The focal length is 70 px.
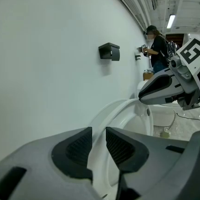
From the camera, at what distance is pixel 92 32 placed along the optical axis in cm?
40.0

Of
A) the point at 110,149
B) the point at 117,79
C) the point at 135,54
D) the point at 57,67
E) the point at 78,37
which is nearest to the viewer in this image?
the point at 110,149

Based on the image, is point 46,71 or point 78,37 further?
point 78,37

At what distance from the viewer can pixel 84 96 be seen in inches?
18.15

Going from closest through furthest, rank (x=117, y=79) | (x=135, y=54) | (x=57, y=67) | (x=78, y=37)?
(x=57, y=67), (x=78, y=37), (x=117, y=79), (x=135, y=54)

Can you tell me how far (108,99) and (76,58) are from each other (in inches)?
18.12

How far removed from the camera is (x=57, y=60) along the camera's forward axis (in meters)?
0.294

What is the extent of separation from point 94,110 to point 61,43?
0.503 meters

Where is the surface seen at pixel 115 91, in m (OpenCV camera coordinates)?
(0.170, -0.088, 0.755)

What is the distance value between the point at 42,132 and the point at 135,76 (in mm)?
1566

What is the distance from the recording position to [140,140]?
6.9cm

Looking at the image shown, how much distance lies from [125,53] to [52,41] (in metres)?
0.924

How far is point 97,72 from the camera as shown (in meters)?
0.515

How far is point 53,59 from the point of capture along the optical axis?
0.276 m

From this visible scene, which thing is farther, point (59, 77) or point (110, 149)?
point (59, 77)

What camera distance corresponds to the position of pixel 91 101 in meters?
0.517

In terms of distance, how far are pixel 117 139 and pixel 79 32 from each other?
0.578m

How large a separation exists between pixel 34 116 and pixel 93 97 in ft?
1.280

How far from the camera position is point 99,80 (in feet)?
1.783

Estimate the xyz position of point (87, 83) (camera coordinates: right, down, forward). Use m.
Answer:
(-0.084, -0.113, 0.466)

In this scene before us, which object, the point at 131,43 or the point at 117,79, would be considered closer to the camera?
the point at 117,79

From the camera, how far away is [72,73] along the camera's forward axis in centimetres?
37.2

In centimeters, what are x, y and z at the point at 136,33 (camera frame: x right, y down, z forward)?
(101.0, -176.2, 129.5)
